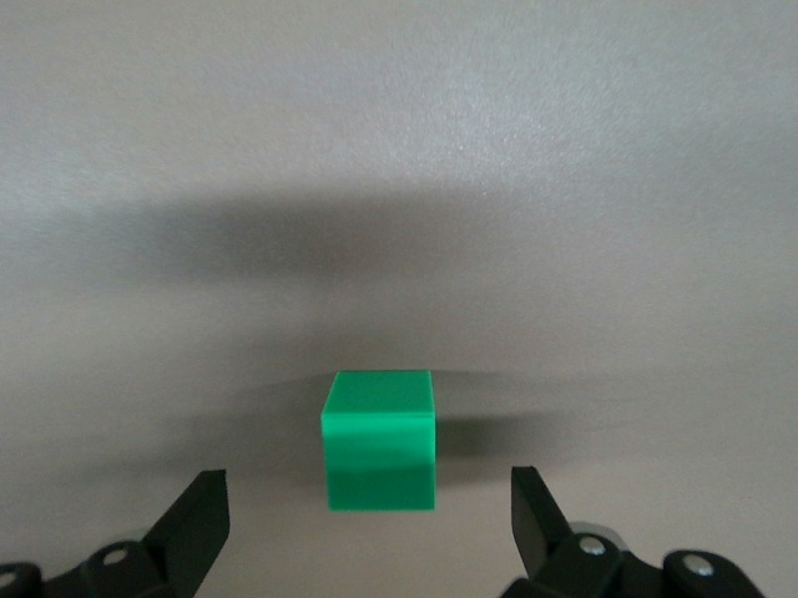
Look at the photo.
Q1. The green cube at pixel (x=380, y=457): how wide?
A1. 0.035 m

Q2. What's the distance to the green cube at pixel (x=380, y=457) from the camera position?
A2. 0.149 m

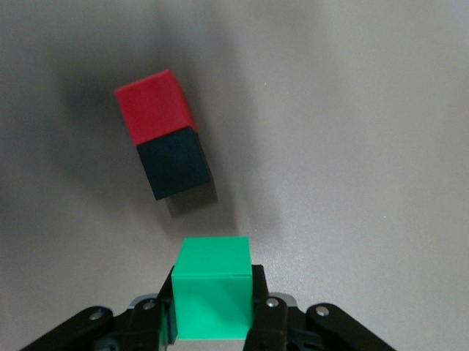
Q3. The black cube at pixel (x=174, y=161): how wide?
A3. 0.036 m

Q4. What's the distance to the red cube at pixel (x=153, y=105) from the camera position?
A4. 0.162 m

